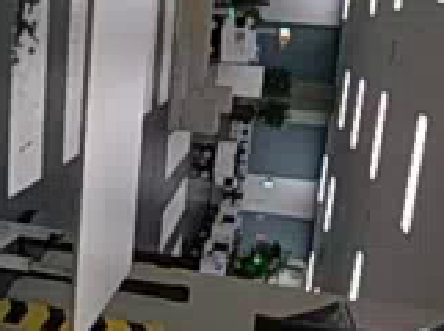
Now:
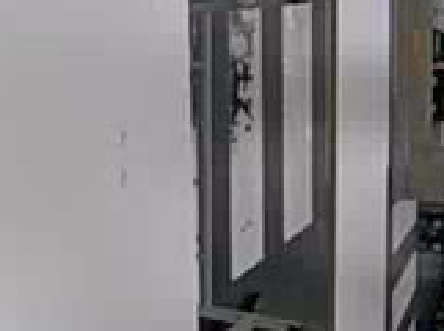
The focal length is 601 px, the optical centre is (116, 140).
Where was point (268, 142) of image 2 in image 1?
[52, 65]
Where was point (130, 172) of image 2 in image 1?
out of view
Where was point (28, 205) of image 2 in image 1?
out of view
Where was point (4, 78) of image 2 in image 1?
out of view
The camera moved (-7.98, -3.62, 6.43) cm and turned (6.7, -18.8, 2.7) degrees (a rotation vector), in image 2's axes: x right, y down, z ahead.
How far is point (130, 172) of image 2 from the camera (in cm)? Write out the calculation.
Match in image 1: out of view, so can't triangulate
Depth ≈ 55.8 cm
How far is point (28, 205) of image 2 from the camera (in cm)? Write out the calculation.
Match in image 1: out of view, so can't triangulate
Depth ≈ 44.0 cm
